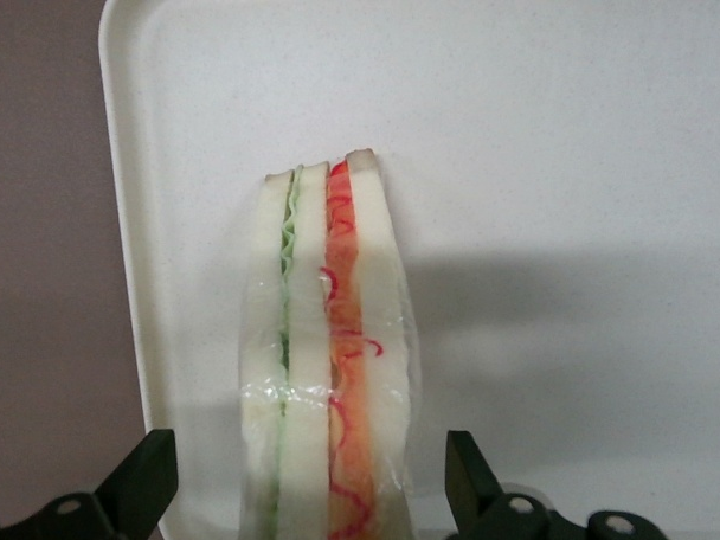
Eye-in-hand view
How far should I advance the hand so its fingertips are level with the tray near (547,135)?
Roughly 1.6 inches.
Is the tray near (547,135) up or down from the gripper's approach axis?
Up.
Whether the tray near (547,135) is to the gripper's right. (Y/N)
Y
